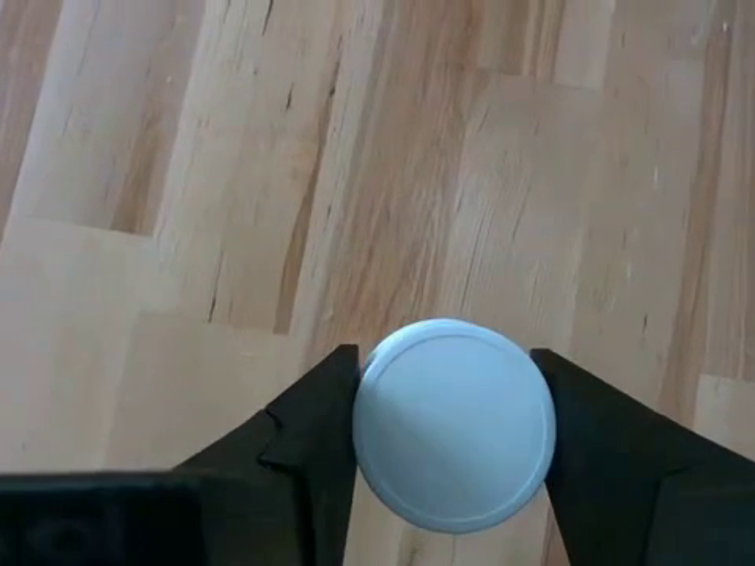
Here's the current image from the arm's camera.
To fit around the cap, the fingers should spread 1.4 inches.
